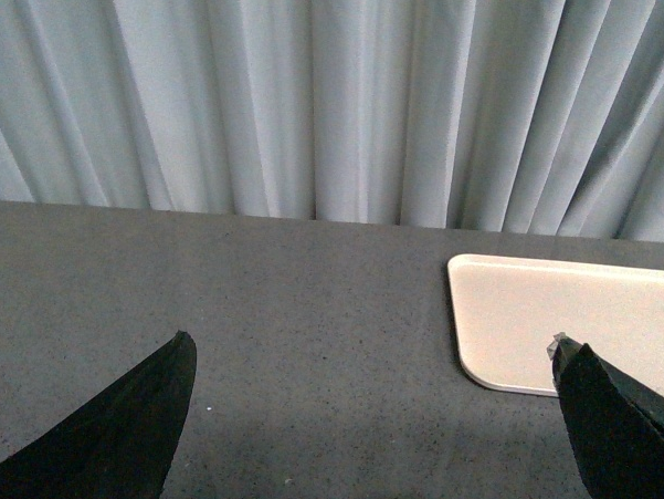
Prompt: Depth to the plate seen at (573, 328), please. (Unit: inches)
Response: 18.8 inches

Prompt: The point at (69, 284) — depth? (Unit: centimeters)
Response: 54.0 centimeters

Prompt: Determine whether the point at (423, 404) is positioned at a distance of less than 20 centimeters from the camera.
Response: No

